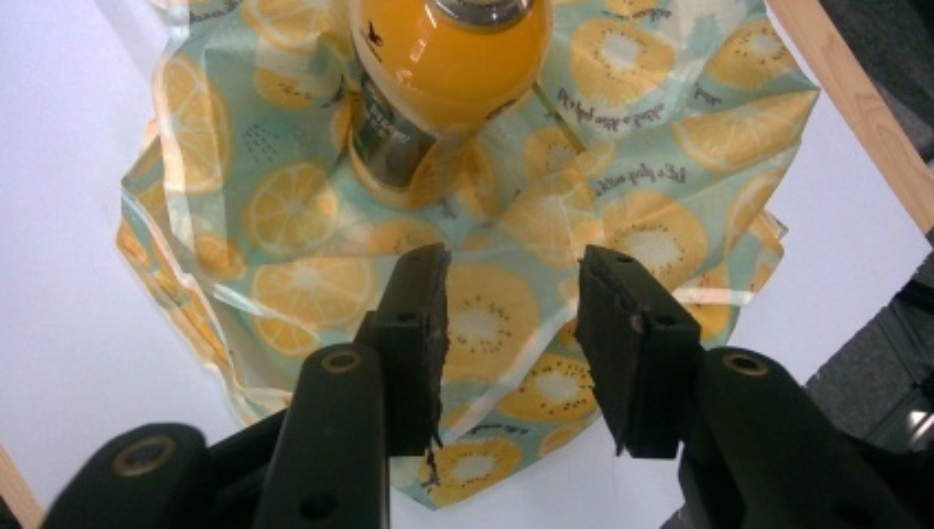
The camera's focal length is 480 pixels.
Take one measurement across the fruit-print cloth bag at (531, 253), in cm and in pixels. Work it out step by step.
Actual size: about 30.4 cm
Endpoints: (124, 253), (780, 253)
Size in pixels = 780 - 124 = 656 px
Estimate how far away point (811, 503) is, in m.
0.047
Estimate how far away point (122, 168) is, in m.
0.224
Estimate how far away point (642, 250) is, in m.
0.189
